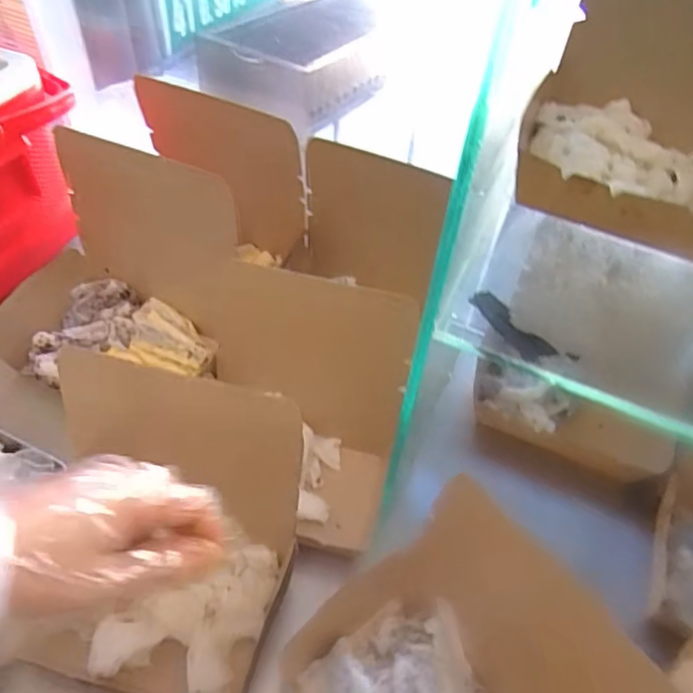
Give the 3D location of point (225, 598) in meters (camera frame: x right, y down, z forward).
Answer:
(-0.089, 0.187, 0.467)

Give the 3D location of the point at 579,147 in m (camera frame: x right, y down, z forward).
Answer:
(0.167, -0.142, 0.401)

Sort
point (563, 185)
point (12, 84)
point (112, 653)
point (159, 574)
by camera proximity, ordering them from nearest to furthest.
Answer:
point (159, 574)
point (563, 185)
point (112, 653)
point (12, 84)

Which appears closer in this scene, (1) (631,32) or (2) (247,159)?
(1) (631,32)

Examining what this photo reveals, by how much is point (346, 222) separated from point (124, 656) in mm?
444

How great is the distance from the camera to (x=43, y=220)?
652mm

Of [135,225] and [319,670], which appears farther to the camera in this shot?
[135,225]

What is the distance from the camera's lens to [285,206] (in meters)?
0.667

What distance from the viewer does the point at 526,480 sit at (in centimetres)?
61.7

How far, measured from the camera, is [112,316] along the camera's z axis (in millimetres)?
643

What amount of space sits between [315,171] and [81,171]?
226 millimetres

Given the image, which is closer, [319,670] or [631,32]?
[631,32]

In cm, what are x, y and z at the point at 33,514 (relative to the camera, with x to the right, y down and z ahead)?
(-15.4, 8.1, 30.6)

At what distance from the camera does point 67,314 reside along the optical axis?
65.0 cm

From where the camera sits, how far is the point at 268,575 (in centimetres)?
48.6

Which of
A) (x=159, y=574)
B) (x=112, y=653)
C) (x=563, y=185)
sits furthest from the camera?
(x=112, y=653)

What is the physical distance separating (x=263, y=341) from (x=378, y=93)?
129.3 centimetres

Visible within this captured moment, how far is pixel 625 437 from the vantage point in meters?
0.621

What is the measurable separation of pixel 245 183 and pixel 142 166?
0.149 m

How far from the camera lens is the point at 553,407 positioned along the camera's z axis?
61.7cm

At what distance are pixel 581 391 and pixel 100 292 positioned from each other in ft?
1.684

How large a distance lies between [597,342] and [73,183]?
1.671 ft

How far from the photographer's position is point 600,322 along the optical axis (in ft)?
1.124
